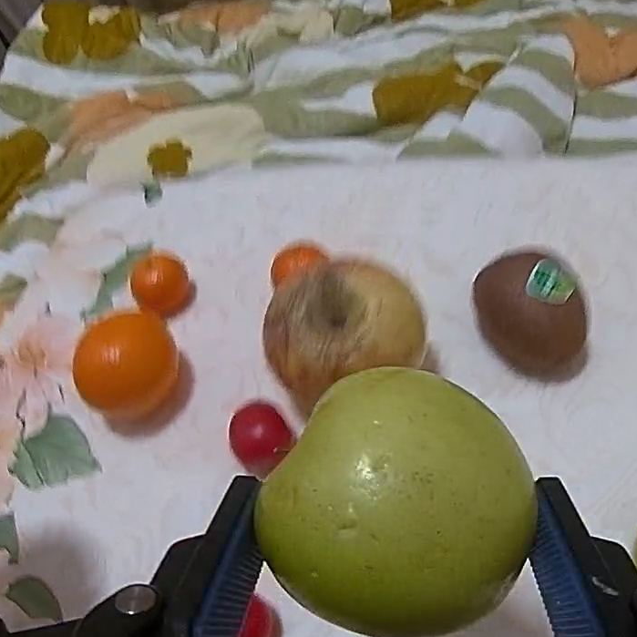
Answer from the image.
Q1. If you slide a sheet of paper up over the printed photo from its bottom edge, which of the kiwi located at 530,313 or the green apple located at 399,510 gets hidden first?
A1. the green apple

Q2. If the aim is to nudge the kiwi located at 530,313 so it ends up nearer the green apple located at 399,510, should the gripper contact the kiwi located at 530,313 on its left or right side from the camera's perspective?
A2. right

Q3. From the camera's view, which of right or left makes the statement 'the kiwi located at 530,313 lies to the ___ of the green apple located at 399,510' untrue?
A3. left

